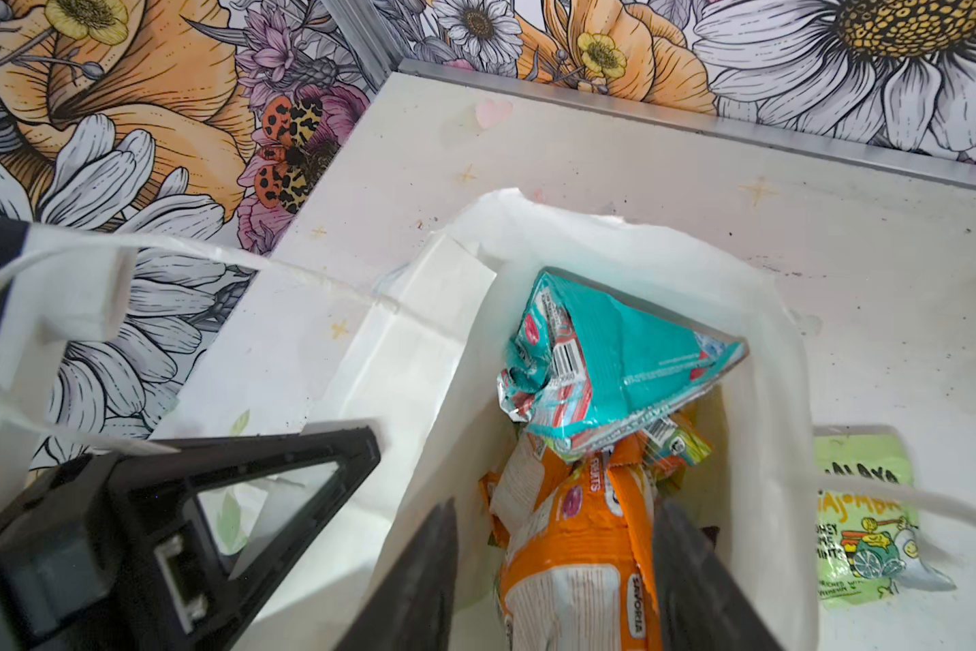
Q1. I need to center on the teal packet at x=609, y=365. Shift left or right?
A1. right

Q2. Would you say the pale green packet at x=868, y=553 is less than 50 cm from the gripper's fingertips? Write 1 for yes and 0 for no.
A2. 1

Q3. What's the remaining forward stroke to the teal packet at x=609, y=365? Round it.
A3. 10 cm

